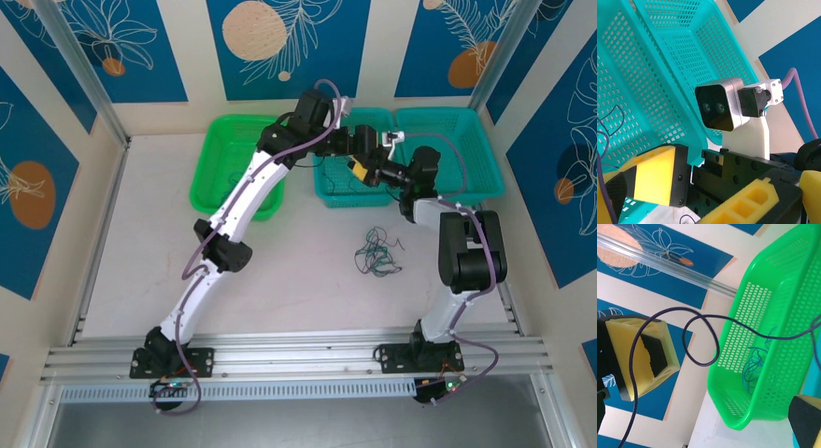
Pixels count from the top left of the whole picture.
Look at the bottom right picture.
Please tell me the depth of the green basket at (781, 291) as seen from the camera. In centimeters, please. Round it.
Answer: The depth is 50 centimeters.
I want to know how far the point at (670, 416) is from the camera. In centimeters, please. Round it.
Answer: 82 centimeters, roughly.
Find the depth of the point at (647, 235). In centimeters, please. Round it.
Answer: Maybe 63 centimeters.
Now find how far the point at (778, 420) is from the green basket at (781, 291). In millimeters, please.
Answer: approx 310 millimeters
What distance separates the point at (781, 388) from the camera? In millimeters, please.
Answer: I'd estimate 314 millimeters.
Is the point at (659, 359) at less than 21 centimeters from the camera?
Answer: Yes
